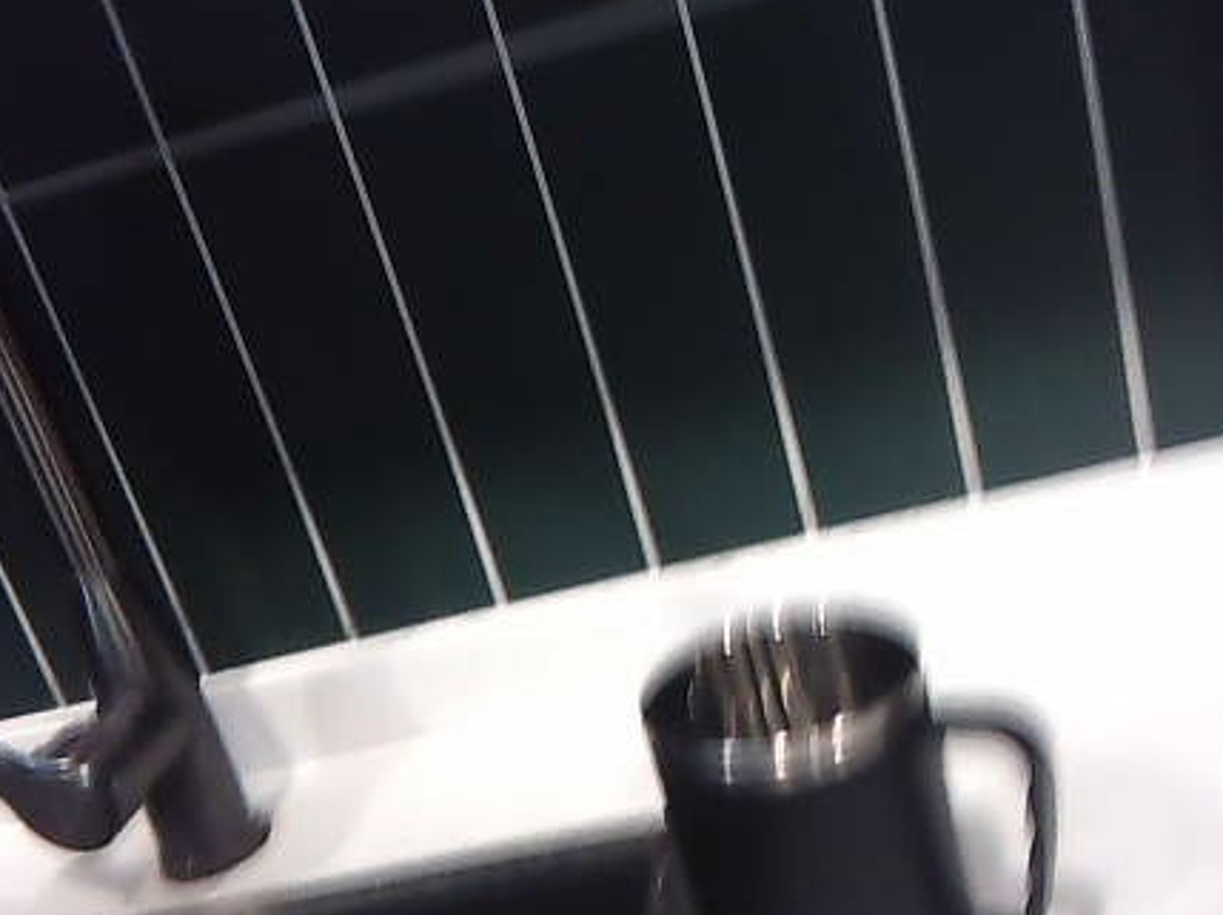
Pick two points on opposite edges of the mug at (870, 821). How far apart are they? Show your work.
Real span ~ 11.0 cm
Edges: (689, 883), (1050, 760)
Span in the image = sqrt((1050 - 689)**2 + (883 - 760)**2) = 381 px
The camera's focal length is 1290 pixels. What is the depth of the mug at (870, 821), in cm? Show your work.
Distance = focal length * real span / span in the image = 1290 * 11.0 / 381 = 37.2 cm
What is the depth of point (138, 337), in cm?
59.0
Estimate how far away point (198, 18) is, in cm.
54.1
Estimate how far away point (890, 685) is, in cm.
38.1
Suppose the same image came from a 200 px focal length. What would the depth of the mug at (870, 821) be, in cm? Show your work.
Distance = focal length * real span / span in the image = 200 * 11.0 / 381 = 5.8 cm
